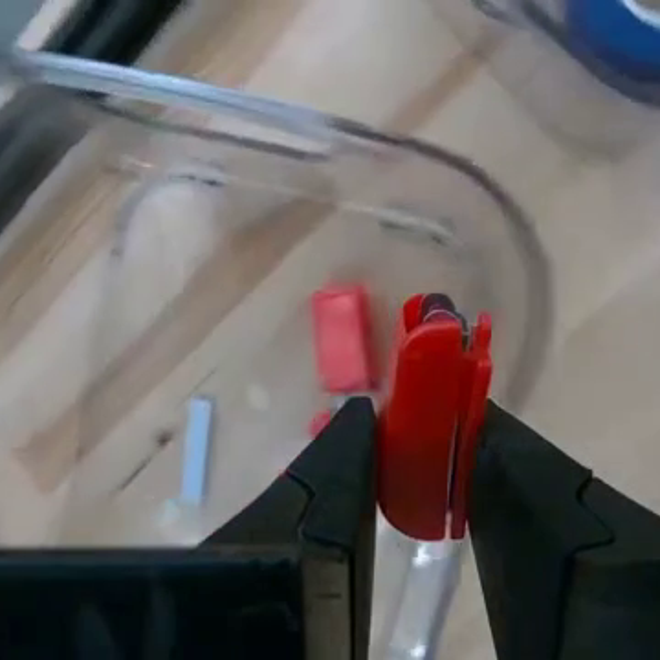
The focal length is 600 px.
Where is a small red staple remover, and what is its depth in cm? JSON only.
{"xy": [439, 384], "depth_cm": 9.4}
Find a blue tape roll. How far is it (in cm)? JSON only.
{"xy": [655, 44], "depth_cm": 16.4}
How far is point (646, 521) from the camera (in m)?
0.065
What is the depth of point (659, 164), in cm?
19.2
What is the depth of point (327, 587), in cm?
6.0
